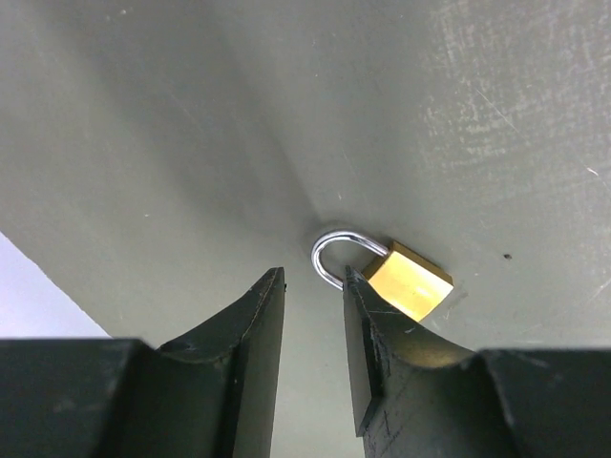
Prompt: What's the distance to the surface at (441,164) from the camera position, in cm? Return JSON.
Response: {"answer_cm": 13.4}

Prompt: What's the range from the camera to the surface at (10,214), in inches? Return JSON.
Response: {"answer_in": 7.3}

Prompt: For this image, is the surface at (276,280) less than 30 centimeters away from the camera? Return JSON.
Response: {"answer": true}

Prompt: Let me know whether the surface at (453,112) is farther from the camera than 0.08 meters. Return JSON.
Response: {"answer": true}

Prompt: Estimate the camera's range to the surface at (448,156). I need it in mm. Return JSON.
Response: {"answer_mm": 132}

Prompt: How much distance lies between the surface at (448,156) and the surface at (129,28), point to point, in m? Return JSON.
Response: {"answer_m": 0.118}

